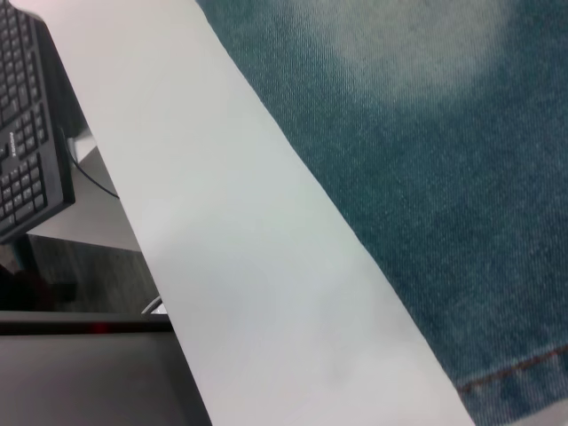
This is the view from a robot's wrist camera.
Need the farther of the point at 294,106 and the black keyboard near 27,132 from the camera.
the black keyboard near 27,132
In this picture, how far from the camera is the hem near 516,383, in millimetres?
approximately 202 mm
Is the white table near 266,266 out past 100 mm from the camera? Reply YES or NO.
YES
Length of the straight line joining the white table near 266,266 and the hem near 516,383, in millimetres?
approximately 122 mm
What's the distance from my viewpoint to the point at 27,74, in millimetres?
approximately 684 mm
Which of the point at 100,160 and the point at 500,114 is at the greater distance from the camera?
the point at 100,160
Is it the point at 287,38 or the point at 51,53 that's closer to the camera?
the point at 287,38
